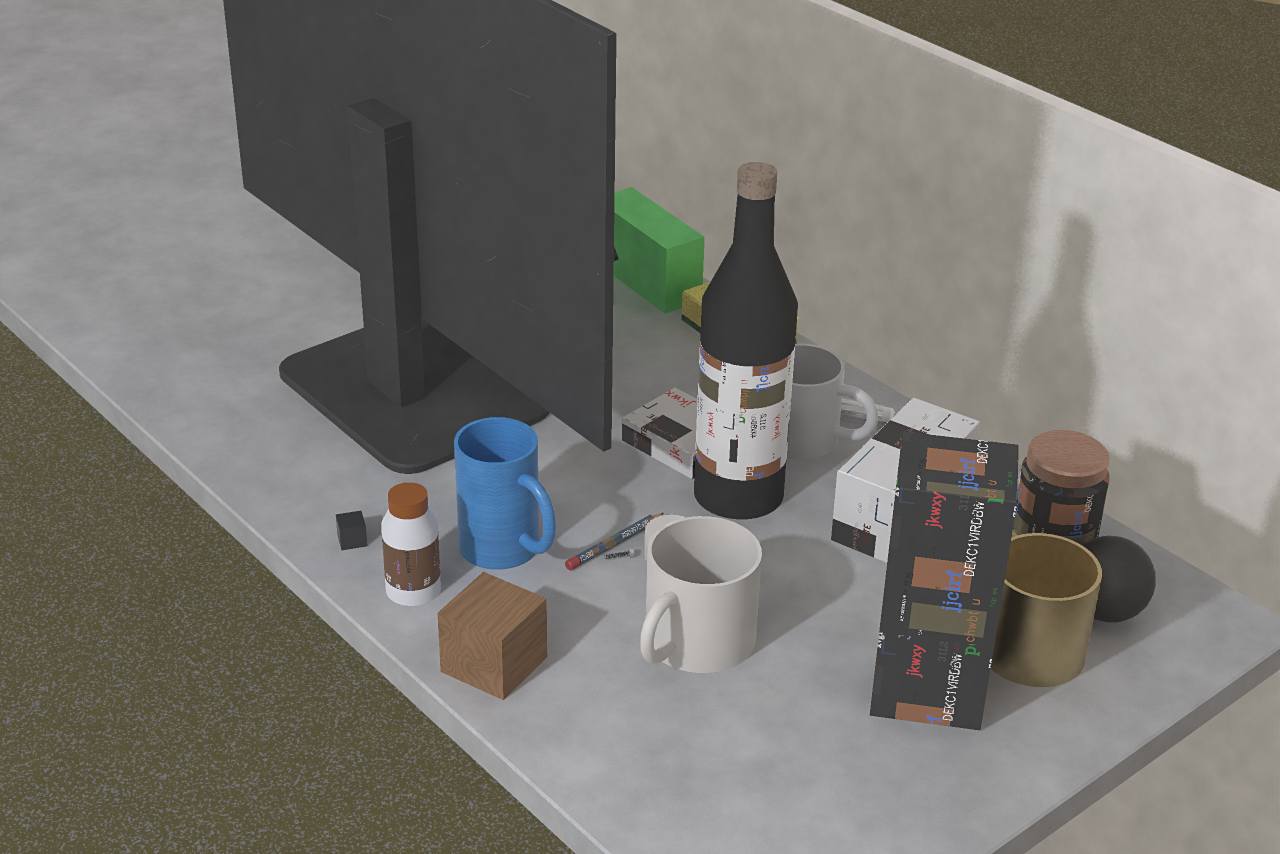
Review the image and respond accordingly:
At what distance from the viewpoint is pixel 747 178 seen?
1.443m

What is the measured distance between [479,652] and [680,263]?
0.572 m

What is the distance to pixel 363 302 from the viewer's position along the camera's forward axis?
5.536 ft

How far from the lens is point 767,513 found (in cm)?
159.8

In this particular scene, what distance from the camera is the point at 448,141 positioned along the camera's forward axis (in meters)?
1.529

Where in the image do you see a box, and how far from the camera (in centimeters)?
[944,579], 131.8 centimeters

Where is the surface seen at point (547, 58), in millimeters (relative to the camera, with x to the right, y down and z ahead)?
(-66, -264, 1379)

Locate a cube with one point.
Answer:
[493,635]

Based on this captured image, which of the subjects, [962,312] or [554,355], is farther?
[962,312]

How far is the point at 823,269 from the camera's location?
2319 millimetres

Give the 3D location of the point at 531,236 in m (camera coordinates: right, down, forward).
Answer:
(-0.083, -0.147, 1.481)

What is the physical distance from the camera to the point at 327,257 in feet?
6.370

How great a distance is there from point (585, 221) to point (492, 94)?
129 mm

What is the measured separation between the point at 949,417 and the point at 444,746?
3.879 ft

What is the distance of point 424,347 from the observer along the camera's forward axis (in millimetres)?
1785

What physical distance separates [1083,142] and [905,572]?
0.775m

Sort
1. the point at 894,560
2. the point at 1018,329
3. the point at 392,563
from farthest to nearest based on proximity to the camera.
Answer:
the point at 1018,329
the point at 392,563
the point at 894,560

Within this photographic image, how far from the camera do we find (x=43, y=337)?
71.11 inches

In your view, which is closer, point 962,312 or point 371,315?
point 371,315
